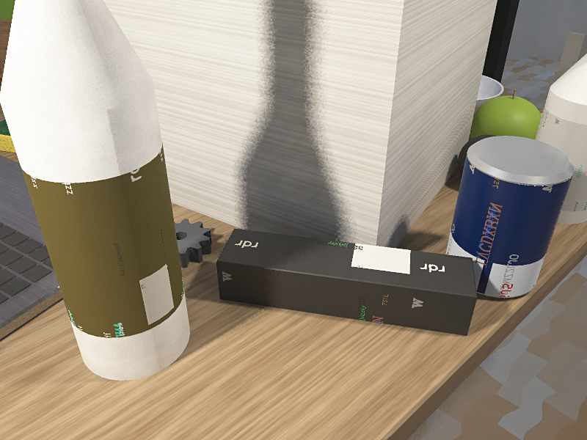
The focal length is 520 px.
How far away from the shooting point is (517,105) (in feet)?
1.870

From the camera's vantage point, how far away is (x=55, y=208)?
0.272m

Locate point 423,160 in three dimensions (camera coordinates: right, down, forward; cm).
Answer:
(11.6, -5.2, 46.2)

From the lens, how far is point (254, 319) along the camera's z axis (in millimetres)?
393

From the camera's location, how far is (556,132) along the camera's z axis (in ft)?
1.534

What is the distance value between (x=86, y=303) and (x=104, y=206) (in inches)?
2.79

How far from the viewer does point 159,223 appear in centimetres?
30.3

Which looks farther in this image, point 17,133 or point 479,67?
point 479,67

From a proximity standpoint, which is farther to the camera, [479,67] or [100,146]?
[479,67]

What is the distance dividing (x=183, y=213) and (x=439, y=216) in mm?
253

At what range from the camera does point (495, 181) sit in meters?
0.361

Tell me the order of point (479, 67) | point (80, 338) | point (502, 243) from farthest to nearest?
point (479, 67) > point (502, 243) > point (80, 338)

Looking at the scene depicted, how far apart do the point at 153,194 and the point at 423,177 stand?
10.73 inches

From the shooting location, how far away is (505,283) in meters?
0.400

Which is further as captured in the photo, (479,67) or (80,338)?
(479,67)

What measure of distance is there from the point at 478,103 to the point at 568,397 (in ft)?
3.189

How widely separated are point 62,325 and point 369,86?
282 mm

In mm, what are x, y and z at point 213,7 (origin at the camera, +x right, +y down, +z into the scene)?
(-60, -159, 390)

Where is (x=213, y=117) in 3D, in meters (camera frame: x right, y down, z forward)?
(-0.069, -0.087, 0.444)

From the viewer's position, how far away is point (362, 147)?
379 millimetres

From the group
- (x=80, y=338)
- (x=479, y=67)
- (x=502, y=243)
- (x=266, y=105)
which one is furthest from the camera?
(x=479, y=67)

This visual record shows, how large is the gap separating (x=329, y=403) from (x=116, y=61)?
23.5 centimetres

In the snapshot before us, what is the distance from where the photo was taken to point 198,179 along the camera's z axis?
0.492 meters
